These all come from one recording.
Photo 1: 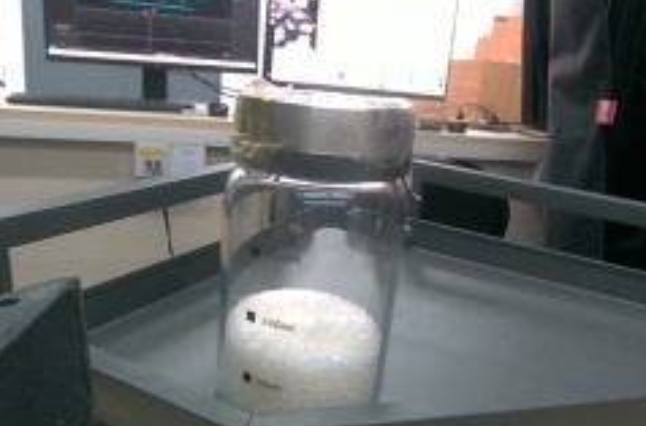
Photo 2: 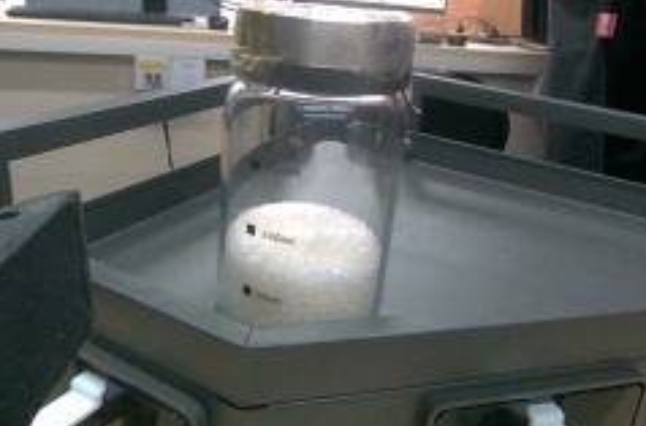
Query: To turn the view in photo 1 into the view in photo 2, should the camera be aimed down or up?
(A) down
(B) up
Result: A
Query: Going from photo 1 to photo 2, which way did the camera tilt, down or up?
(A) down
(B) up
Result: A
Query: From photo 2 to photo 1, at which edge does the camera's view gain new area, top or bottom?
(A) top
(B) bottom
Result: A
